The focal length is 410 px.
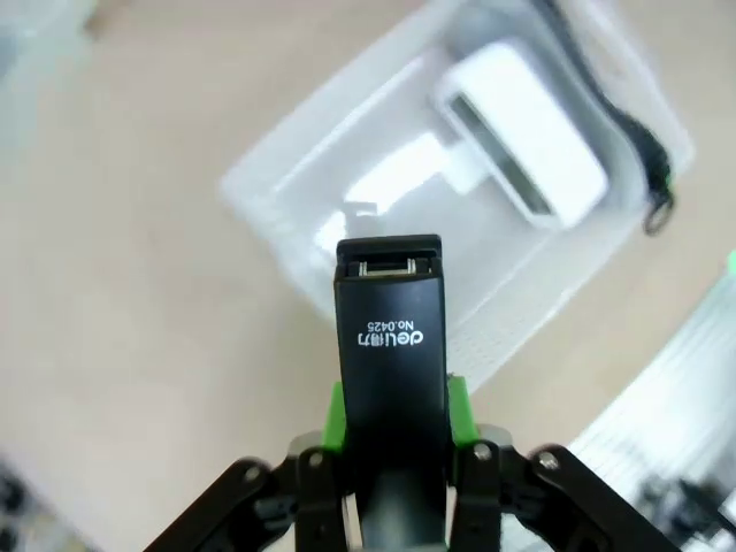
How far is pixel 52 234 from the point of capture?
0.30m

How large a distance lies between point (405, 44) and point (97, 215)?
289mm

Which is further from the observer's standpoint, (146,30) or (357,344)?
(146,30)

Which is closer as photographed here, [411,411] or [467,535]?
[467,535]

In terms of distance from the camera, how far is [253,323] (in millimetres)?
331

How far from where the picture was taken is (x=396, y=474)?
0.12 meters

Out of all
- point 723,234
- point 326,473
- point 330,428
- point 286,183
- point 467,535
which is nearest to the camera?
point 467,535

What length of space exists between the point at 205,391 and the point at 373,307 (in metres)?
0.29

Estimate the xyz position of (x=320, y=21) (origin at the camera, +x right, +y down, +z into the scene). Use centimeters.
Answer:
(-4.6, -22.8, 28.9)

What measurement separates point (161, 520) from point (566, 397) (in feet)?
1.44

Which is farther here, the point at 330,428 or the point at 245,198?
the point at 245,198

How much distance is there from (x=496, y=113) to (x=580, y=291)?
18.4 centimetres

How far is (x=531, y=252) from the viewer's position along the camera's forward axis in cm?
32.3

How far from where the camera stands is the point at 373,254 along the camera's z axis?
0.11 meters

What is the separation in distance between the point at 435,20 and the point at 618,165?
0.523 feet

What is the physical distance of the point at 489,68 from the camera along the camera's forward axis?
0.24 m

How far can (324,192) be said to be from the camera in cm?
31.5

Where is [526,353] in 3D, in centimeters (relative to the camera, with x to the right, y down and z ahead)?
(13.4, 5.0, 35.2)

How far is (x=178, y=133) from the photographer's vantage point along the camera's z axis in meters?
0.30

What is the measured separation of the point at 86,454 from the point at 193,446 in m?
0.14

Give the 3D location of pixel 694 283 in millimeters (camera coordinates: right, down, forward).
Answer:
(339, -15, 353)

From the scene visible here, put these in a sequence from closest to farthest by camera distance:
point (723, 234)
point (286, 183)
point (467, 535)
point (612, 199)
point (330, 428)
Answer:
1. point (467, 535)
2. point (330, 428)
3. point (612, 199)
4. point (286, 183)
5. point (723, 234)

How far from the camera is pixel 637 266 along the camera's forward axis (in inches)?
13.59
